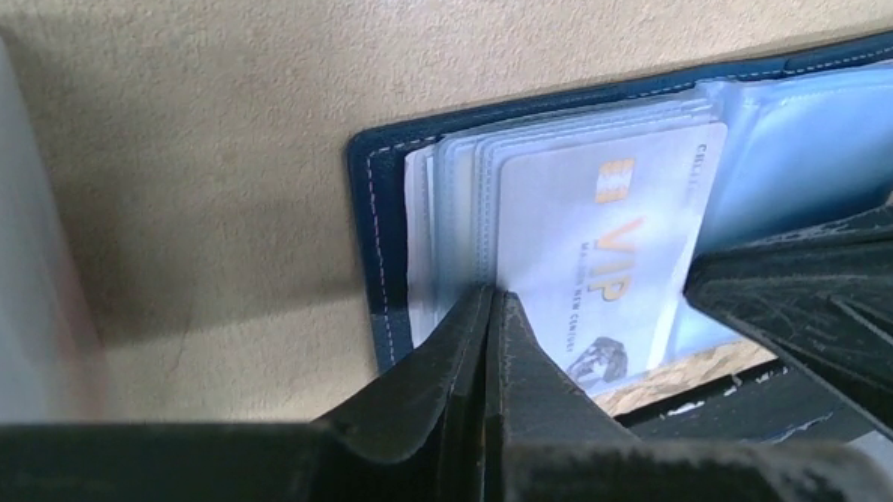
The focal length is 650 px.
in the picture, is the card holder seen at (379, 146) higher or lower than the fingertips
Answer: Higher
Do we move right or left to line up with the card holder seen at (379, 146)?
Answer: Left
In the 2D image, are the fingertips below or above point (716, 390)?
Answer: Above
